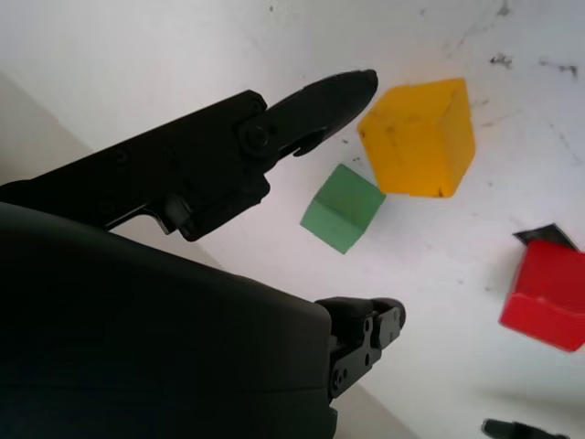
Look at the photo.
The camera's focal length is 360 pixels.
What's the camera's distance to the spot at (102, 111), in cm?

Somewhere near 50.4 cm.

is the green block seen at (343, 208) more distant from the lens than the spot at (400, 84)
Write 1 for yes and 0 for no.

1

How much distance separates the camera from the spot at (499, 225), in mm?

The spot at (499, 225) sits about 258 mm away.

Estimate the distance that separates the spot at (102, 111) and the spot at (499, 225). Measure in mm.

That's roughly 515 mm.

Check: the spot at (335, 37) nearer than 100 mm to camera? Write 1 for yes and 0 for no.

0

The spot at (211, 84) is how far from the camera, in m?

Approximately 0.327 m.

